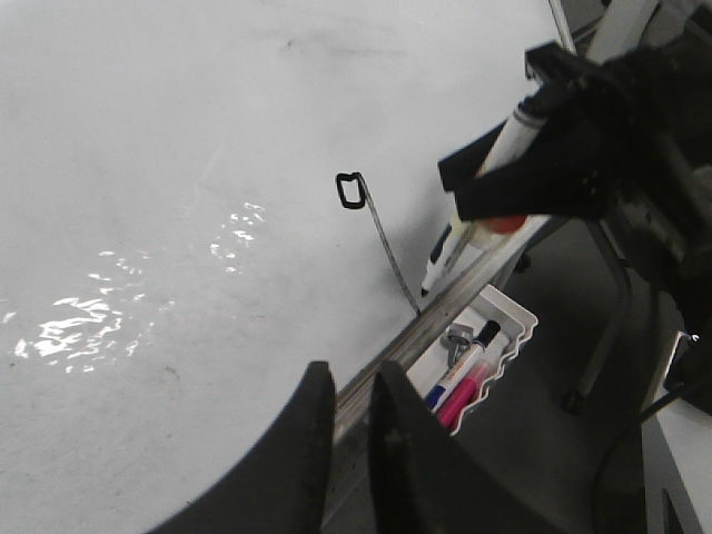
The point at (309, 403) appears at a camera distance of 9.1 centimetres.
Comparing the point at (515, 448) with the point at (218, 200), the object at greater depth is the point at (515, 448).
The depth of the point at (491, 42) exceeds that of the point at (401, 310) by 10.3 centimetres.
The distance between the camera and the point at (67, 170) comes out to 20.7 centimetres.
